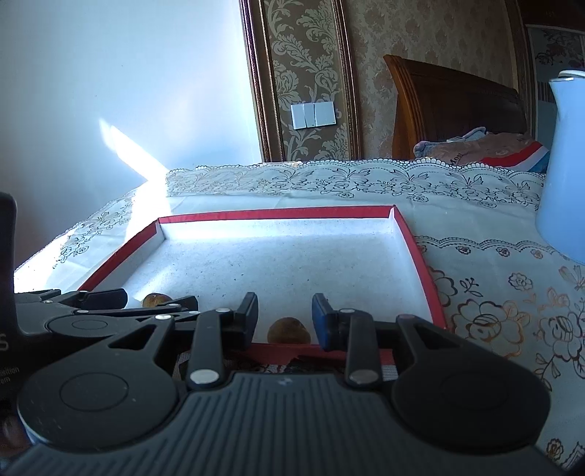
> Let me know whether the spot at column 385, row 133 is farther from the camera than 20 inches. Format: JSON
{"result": true}
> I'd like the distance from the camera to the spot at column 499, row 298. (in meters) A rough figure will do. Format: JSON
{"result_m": 0.18}
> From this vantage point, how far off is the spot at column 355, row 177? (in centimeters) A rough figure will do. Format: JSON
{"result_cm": 50}
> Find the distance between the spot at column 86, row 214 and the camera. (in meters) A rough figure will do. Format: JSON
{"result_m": 0.80}
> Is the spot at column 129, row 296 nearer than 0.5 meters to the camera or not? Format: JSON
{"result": true}
